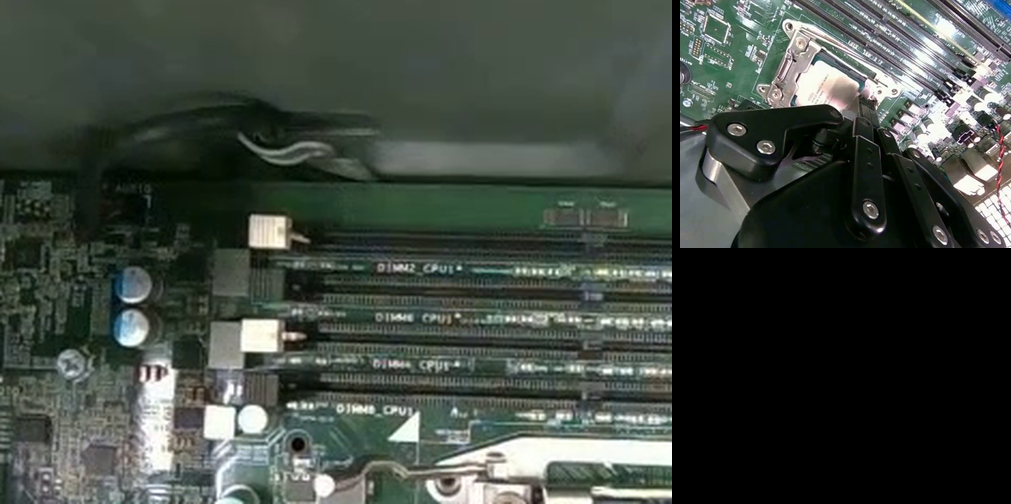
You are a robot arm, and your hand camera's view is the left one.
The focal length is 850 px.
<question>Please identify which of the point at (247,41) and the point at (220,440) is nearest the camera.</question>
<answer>the point at (247,41)</answer>
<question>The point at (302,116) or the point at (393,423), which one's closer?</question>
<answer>the point at (302,116)</answer>
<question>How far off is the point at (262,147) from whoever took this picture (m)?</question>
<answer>0.161 meters</answer>
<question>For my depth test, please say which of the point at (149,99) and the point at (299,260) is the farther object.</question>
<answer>the point at (299,260)</answer>
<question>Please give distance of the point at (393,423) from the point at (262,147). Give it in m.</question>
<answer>0.063 meters</answer>
